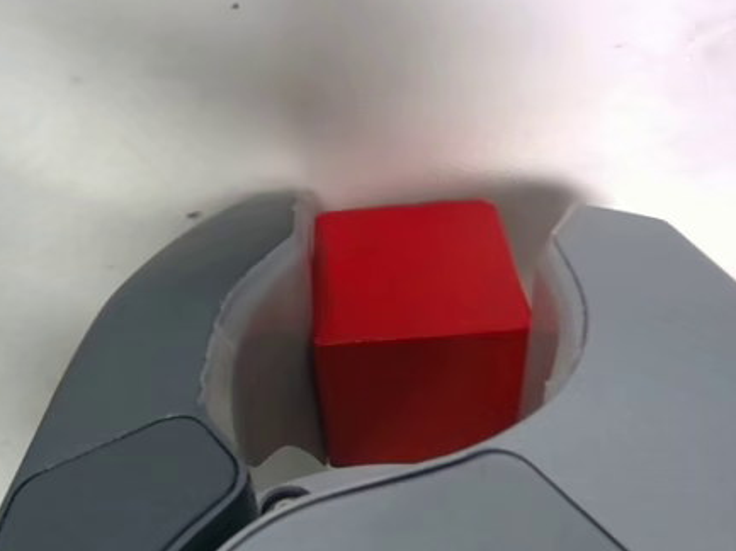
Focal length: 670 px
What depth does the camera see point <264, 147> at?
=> It's roughly 136 mm from the lens.
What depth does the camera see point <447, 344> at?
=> It's roughly 117 mm from the lens.
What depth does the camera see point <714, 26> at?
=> It's roughly 130 mm from the lens.
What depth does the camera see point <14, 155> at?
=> It's roughly 130 mm from the lens.
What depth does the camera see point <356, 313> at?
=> It's roughly 120 mm from the lens.
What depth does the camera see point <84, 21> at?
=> It's roughly 115 mm from the lens.
